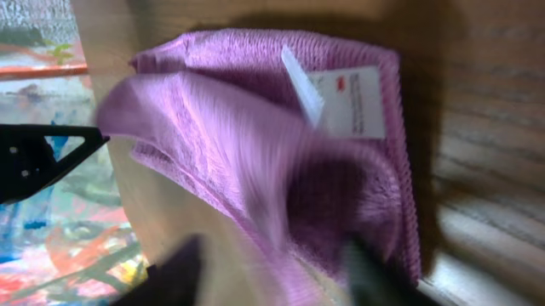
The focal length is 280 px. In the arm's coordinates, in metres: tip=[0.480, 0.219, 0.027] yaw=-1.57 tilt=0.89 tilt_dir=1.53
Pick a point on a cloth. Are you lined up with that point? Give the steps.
Cloth: at (307, 187)
Where the gripper would land if lowered vertically: (321, 223)
Offset right in the image ≈ -0.007 m
Offset up in the image ≈ 0.014 m
Image right, in the arm's axes = (cos(yaw), sin(yaw)) = (cos(-1.57), sin(-1.57)) = (0.001, -1.000)
Image up, in the arm's axes = (-sin(yaw), cos(yaw)) = (1.000, 0.001)
Move = offset right * image right + offset up * image up = -0.007 * (0.001, -1.000) + 0.014 * (1.000, 0.001) = (0.014, 0.007) m
Target = tip + move = (0.480, 0.219) + (0.014, 0.007) = (0.494, 0.226) m
Distance to move = sqrt(0.014^2 + 0.007^2) = 0.016 m
Lined up (within 0.02 m)? 0.016 < 0.02, so yes
